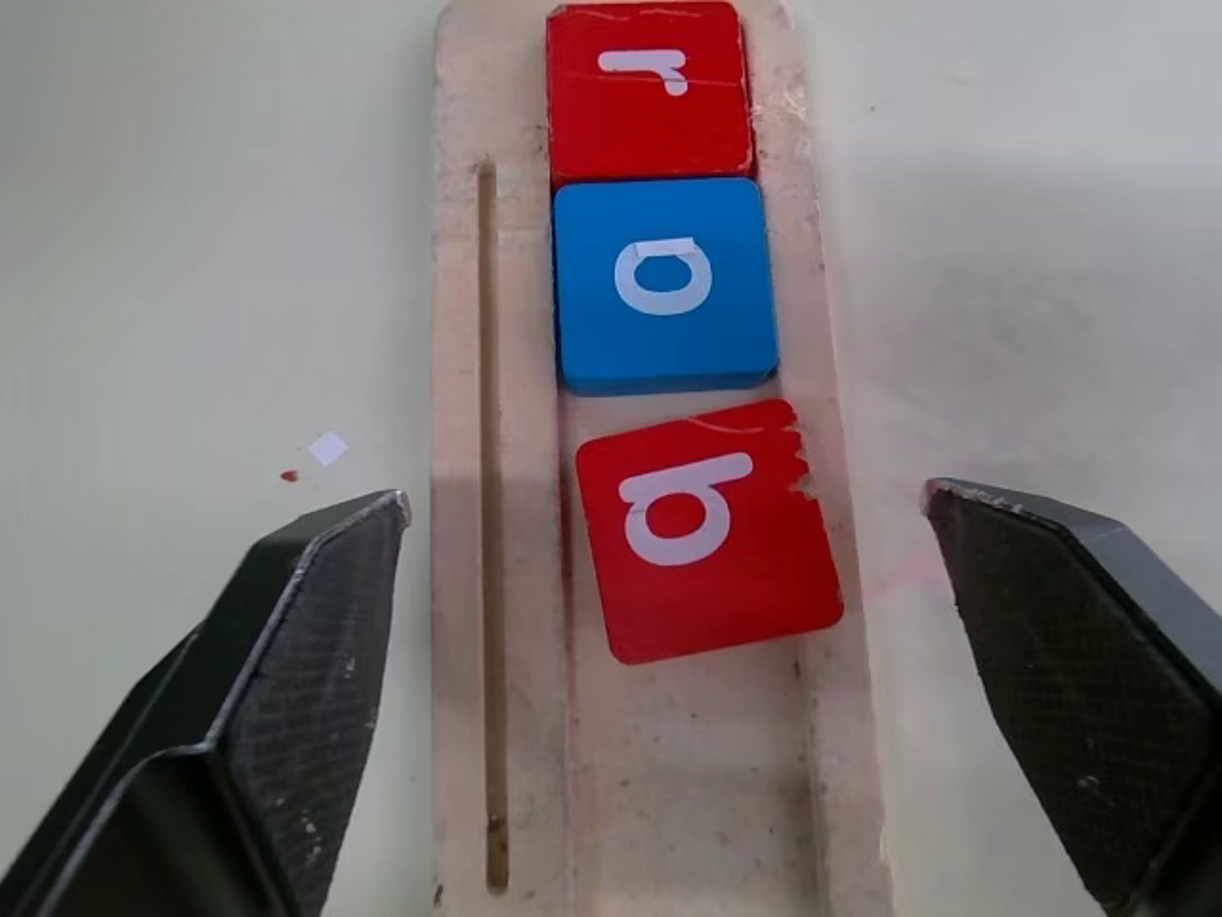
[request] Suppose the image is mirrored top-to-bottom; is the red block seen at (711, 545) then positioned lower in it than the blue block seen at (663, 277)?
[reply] no
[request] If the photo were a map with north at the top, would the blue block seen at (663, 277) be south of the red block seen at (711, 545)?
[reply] no
